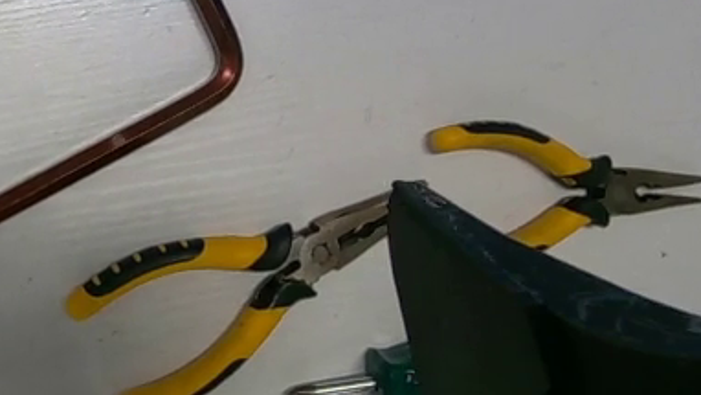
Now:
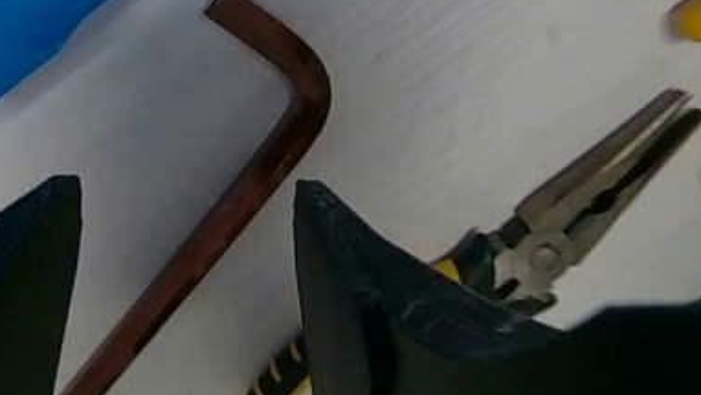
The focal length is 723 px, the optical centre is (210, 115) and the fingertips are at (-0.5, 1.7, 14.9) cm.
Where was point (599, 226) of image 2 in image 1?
[357, 248]
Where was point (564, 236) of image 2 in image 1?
[337, 243]
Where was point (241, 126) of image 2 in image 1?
[172, 78]
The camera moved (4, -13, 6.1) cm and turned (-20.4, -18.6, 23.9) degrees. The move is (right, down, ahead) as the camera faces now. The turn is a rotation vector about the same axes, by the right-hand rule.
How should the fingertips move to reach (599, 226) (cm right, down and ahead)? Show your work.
In image 1: (357, 248)
Lens distortion: small
Without the rotation = (357, 248) rotated by (20.4, 18.6, -23.9) degrees = (621, -144)
Shift in y = -144 − 226 = -370 px
Pixels from centre = -144 − 115 = -259 px
Depth = (focal length × move down − pixels from centre × move ahead) ÷ shift = (723 × (-13) − (-259) × 6.1) ÷ (-370) = (-9399 − (-1579.9)) ÷ (-370) = -7819.1 ÷ (-370) = 21.1 cm
Right of the camera ≈ 11.5 cm
Down from the camera ≈ 3.3 cm
From the fingertips = (right, down, depth) − fingertips = (11.5, 3.3, 21.1) − (-0.5, 1.7, 14.9) = (12.0, 1.6, 6.2) cm
If I closed now, would that point be between the fingertips? no
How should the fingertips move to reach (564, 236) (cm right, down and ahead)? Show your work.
In image 1: (337, 243)
Lens distortion: small
Without the rotation = (337, 243) rotated by (20.4, 18.6, -23.9) degrees = (594, -139)
Shift in y = -139 − 236 = -375 px
Pixels from centre = -139 − 115 = -254 px
Depth = (focal length × move down − pixels from centre × move ahead) ÷ shift = (723 × (-13) − (-254) × 6.1) ÷ (-375) = (-9399 − (-1549.4)) ÷ (-375) = -7849.6 ÷ (-375) = 20.9 cm
Right of the camera = (x − centre x) × depth ÷ focal length = (564 − 210) × 20.9 ÷ 723 = 10.2 cm
Down from the camera = (y − centre y) × depth ÷ focal length = (236 − 115) × 20.9 ÷ 723 = 3.5 cm
From the fingertips = (right, down, depth) − fingertips = (10.2, 3.5, 20.9) − (-0.5, 1.7, 14.9) = (10.7, 1.8, 6.0) cm
If I closed now, would that point be between the fingertips? no
